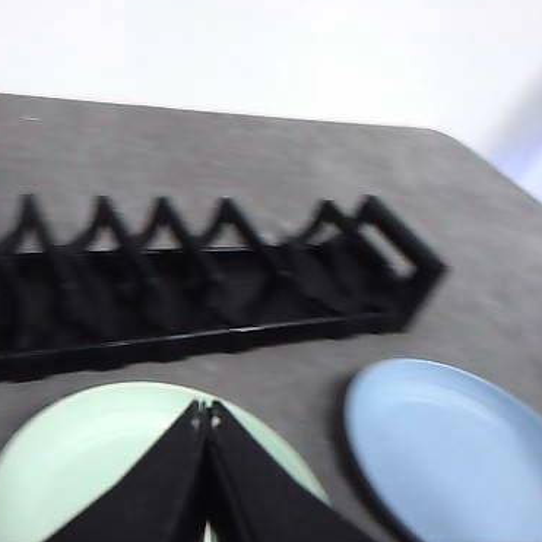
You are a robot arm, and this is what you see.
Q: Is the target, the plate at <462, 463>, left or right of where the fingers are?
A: right
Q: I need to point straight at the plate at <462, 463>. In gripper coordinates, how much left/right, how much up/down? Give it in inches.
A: right 7.7 inches and down 9.0 inches
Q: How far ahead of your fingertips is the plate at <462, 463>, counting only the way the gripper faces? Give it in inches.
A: ~12.3 inches
